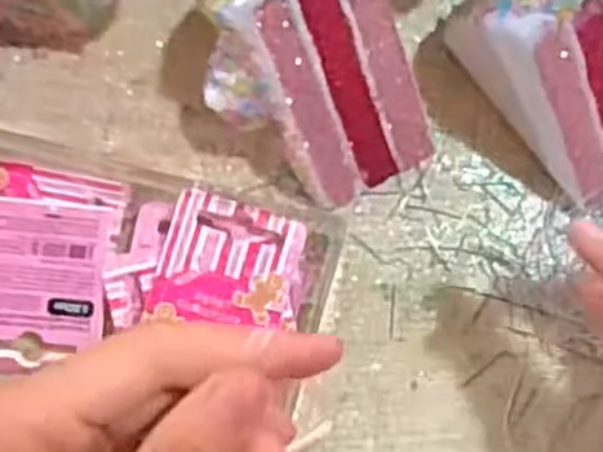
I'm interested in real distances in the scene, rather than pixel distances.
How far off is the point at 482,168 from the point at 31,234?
0.161m

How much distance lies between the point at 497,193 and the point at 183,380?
168 mm

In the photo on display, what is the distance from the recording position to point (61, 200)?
327 mm

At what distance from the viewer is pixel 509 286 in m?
0.338

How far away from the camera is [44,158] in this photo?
33.5 cm

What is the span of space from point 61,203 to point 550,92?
169 millimetres

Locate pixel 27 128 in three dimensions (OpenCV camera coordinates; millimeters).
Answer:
(-96, -34, 340)

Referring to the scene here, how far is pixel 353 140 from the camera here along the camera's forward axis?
323 millimetres

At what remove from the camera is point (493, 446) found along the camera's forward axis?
33.4 centimetres

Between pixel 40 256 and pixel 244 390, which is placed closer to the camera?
pixel 244 390

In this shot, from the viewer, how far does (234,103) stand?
0.310m

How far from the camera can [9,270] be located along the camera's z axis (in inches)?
12.56

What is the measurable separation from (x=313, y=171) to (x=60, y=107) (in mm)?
95

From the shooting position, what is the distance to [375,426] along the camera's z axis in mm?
334

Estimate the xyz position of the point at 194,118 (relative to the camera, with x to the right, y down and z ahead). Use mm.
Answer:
(-39, -39, 343)

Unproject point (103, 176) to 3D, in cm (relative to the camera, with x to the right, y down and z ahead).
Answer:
(-6.9, -1.7, 33.4)

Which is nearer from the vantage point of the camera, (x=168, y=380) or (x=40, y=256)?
(x=168, y=380)

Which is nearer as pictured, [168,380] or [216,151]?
[168,380]

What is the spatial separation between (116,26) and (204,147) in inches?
2.11

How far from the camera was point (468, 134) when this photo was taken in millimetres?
345

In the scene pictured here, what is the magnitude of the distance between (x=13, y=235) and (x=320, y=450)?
0.130 m
